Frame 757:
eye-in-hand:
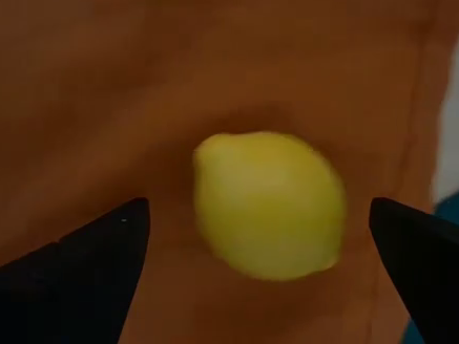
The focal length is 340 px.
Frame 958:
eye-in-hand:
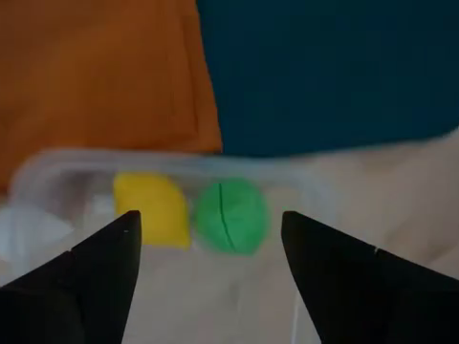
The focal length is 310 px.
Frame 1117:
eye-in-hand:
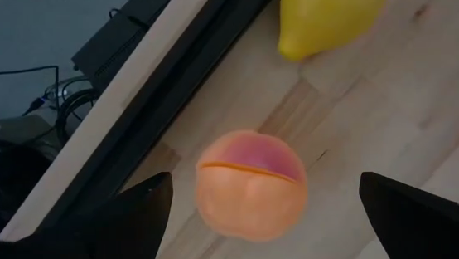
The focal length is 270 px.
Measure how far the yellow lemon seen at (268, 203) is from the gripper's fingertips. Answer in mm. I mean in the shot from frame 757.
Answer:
15 millimetres
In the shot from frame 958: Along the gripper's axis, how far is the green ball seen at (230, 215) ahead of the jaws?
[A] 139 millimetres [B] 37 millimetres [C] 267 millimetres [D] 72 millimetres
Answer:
D
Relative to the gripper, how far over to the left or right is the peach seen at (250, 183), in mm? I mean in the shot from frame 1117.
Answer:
Left 7 millimetres
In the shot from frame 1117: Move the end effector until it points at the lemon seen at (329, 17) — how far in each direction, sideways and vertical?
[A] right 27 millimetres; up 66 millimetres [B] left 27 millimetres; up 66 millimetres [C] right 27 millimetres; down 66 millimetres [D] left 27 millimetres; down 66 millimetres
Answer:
A
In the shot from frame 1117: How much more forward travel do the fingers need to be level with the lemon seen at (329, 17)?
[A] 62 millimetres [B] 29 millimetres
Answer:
B
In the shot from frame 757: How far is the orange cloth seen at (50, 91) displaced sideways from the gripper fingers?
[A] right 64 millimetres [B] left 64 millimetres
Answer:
B
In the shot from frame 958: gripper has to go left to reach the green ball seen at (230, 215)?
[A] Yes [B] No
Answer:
B
